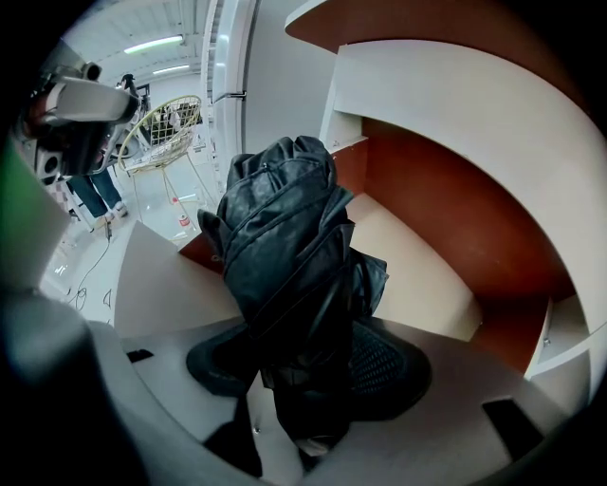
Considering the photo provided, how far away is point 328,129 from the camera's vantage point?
0.463ft

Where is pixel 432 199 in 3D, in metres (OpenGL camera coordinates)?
(0.154, 0.053, -0.137)

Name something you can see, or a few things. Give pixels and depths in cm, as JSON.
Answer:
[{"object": "folded black umbrella", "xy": [284, 247], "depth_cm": 7.1}, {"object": "open drawer", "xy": [418, 276], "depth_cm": 16.3}]

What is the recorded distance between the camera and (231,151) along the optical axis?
375mm

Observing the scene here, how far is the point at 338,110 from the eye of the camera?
12.4 centimetres

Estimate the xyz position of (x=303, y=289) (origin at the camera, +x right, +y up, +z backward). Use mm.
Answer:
(-1, -24, -72)

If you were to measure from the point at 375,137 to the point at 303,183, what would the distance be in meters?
0.156

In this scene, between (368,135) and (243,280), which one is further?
(368,135)

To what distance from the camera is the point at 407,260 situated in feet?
0.574

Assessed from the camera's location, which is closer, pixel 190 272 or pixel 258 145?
pixel 190 272

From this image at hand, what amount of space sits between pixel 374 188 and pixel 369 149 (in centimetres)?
6.3

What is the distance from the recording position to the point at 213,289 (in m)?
0.157

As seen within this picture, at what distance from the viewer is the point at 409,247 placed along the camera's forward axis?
0.595 ft

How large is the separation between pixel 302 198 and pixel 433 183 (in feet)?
0.532

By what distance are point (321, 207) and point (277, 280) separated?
0.045m

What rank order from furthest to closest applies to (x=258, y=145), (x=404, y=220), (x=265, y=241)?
(x=258, y=145) → (x=404, y=220) → (x=265, y=241)

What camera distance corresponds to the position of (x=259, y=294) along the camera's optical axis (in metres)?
0.070

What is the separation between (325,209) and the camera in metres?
0.078
